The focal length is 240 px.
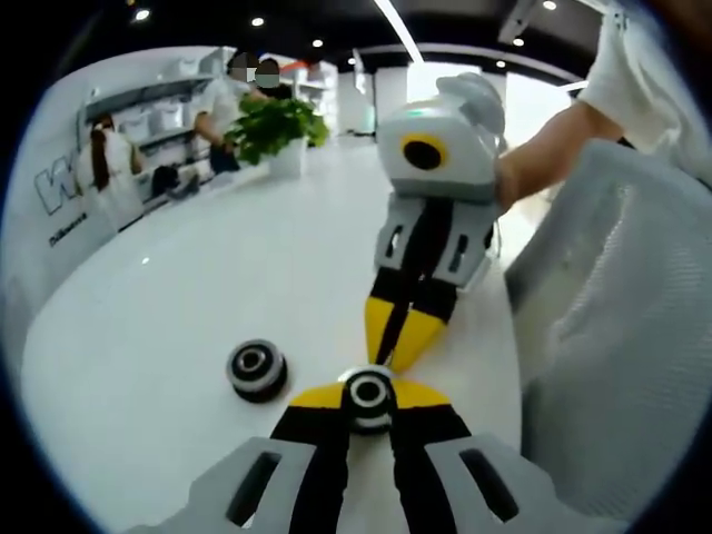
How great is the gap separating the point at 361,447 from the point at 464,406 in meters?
0.07

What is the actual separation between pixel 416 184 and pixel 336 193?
1.290ft

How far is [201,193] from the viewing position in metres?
0.76

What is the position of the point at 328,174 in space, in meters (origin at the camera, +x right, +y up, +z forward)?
(-0.113, 0.316, 0.705)

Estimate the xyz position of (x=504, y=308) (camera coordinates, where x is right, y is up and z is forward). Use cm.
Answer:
(13.1, -3.3, 19.1)

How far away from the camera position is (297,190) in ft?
1.81

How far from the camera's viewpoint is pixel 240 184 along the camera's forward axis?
29.81 inches

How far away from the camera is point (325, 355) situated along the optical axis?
163 millimetres

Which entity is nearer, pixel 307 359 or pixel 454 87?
pixel 454 87

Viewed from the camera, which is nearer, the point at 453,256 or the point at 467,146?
the point at 467,146

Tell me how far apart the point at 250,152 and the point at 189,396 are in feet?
2.45

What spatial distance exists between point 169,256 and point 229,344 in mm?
293

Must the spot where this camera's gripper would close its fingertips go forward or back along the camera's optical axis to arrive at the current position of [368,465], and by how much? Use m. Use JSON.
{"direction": "back", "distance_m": 0.018}

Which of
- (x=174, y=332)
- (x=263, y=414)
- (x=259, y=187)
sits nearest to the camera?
(x=263, y=414)

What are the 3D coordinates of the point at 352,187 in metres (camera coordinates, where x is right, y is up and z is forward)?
(-0.029, 0.205, 0.542)

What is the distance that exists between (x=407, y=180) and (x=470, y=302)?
0.12 m

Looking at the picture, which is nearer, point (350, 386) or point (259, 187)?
point (350, 386)

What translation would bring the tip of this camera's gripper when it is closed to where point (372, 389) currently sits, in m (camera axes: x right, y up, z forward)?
(0.001, -0.007, 0.006)

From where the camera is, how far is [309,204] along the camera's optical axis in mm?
450

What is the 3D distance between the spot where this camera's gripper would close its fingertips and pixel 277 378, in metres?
0.06

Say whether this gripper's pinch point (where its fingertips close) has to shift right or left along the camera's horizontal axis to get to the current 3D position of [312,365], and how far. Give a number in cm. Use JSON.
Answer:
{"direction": "left", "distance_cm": 4.0}

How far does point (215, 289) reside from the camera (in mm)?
233

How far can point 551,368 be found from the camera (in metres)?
0.13

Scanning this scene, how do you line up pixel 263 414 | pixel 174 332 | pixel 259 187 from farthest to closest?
pixel 259 187
pixel 174 332
pixel 263 414

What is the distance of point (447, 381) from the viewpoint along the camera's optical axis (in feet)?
0.46

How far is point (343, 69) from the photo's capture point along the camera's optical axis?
376.8 cm

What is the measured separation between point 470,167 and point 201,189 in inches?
44.26
